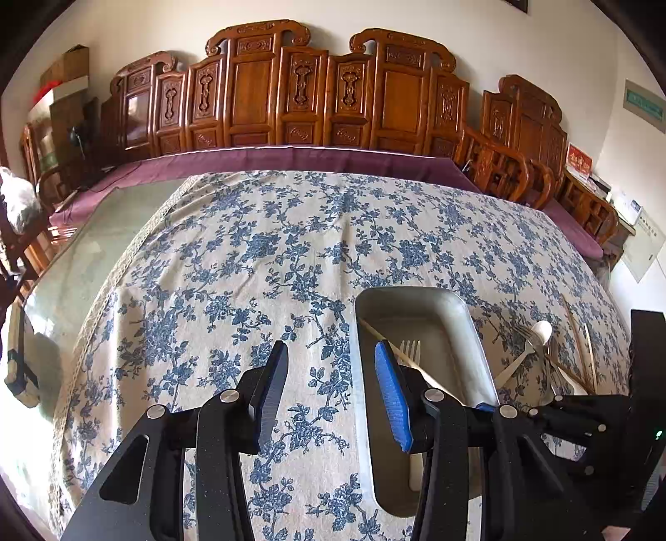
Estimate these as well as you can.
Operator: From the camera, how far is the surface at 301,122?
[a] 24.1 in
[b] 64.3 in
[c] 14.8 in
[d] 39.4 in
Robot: d
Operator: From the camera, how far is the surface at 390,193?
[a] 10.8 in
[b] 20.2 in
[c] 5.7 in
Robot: b
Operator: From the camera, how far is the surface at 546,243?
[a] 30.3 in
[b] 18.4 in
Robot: b
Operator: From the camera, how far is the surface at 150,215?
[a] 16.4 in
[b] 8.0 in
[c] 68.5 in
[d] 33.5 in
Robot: a
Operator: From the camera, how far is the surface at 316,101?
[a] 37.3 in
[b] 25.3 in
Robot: a
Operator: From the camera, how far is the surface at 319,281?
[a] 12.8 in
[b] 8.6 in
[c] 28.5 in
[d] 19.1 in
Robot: a
